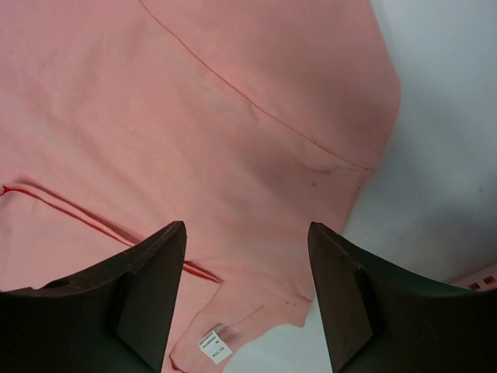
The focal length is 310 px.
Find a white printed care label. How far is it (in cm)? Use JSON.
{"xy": [213, 346], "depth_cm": 26.7}
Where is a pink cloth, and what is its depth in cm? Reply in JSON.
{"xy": [235, 118], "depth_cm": 19.2}
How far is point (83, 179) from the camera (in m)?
0.22
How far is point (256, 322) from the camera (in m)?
0.27
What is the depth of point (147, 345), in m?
0.10
